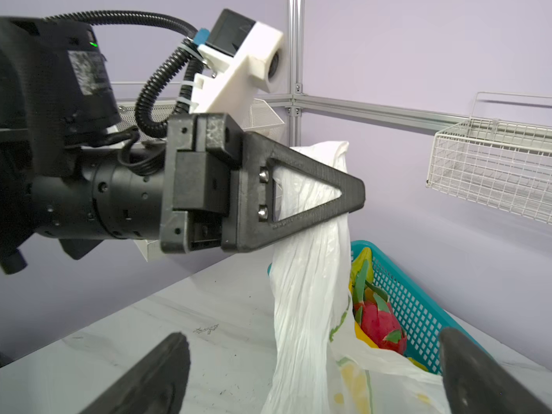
Prompt: How far forward along the approach axis does the glossy pink dragon fruit at <380, 322> sit relative to the gripper's fingertips? Use mm.
Response: 240 mm

Prompt: With respect to the gripper, is the glossy pink dragon fruit at <380, 322> located on the left or on the right?
Response: right

